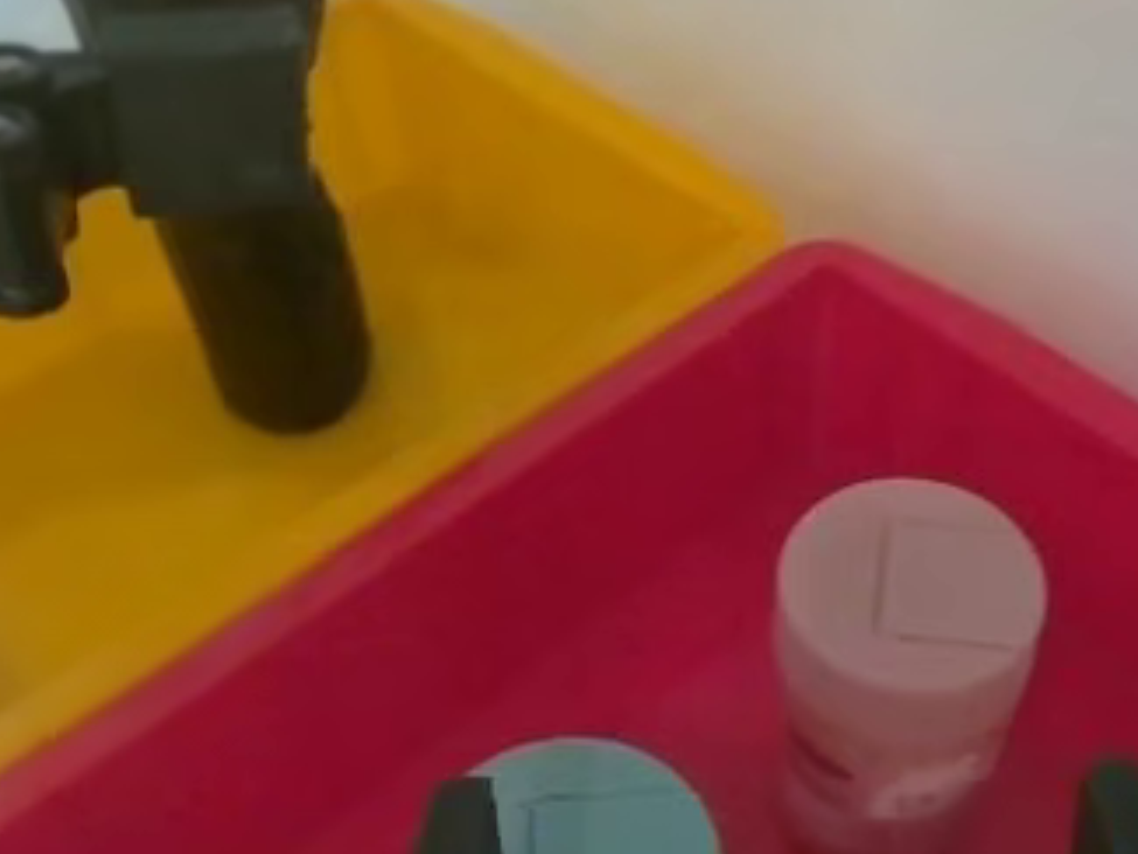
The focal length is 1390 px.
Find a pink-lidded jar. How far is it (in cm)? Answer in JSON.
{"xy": [912, 586], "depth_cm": 25.7}
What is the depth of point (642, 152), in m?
0.365
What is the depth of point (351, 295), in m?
0.374
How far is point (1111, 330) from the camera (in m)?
0.358
